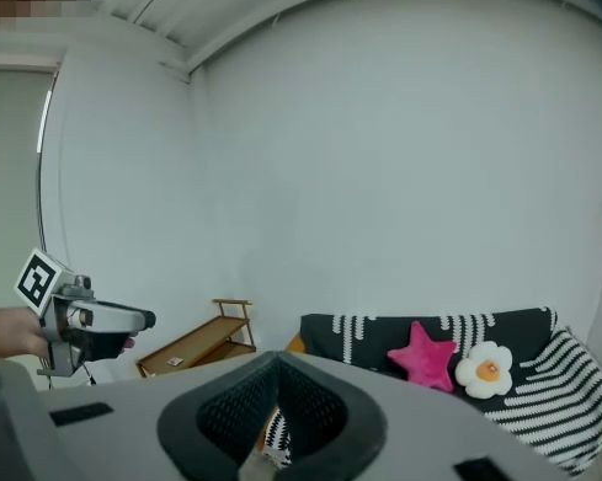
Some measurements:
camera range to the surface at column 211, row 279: 128.0 centimeters
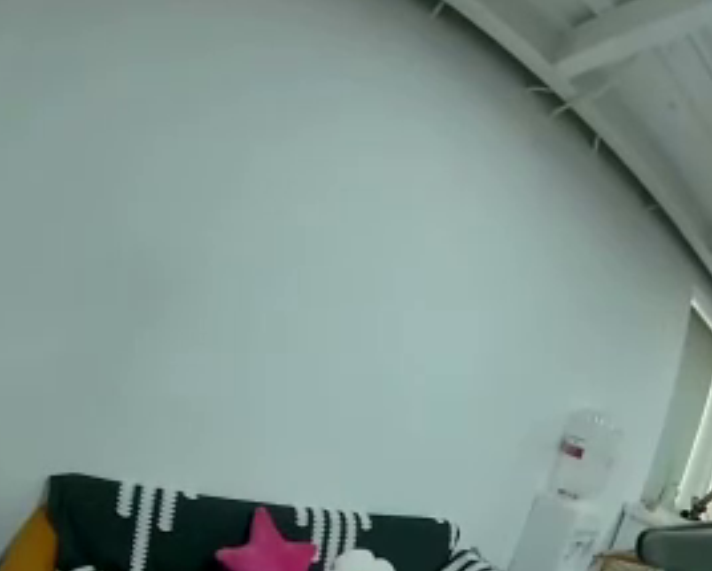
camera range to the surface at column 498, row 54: 188.3 centimeters
